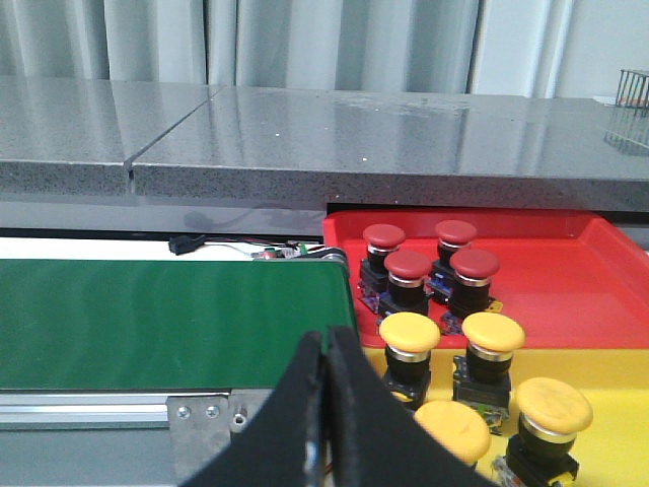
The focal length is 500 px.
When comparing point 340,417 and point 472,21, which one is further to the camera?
point 472,21

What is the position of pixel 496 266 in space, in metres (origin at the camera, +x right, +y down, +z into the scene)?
(0.137, 0.027, 0.392)

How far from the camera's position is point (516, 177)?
0.56 meters

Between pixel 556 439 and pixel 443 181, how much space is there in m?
0.35

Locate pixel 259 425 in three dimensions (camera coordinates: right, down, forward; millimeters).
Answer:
(-9, 29, 75)

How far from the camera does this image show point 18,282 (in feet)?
1.20

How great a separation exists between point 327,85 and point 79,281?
89.3 cm

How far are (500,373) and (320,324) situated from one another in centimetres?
11.9

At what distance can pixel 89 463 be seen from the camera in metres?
0.30

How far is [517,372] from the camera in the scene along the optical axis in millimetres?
378

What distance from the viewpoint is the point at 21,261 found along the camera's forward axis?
394 millimetres

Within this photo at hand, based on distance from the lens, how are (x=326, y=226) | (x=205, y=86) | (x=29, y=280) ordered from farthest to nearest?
1. (x=205, y=86)
2. (x=326, y=226)
3. (x=29, y=280)

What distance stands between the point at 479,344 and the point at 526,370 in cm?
9.3

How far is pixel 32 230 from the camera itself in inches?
23.55

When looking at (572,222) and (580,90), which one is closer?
(572,222)

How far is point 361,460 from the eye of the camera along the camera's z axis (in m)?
0.07

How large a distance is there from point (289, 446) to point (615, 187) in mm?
600

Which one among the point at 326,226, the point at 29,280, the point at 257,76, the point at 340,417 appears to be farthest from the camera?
the point at 257,76

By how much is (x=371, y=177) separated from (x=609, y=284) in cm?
26.9

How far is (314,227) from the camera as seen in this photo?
602mm

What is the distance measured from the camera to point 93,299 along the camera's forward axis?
1.147 feet

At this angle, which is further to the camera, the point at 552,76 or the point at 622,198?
the point at 552,76

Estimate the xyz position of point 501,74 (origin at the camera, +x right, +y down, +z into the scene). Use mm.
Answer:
(408, -356, 1140)
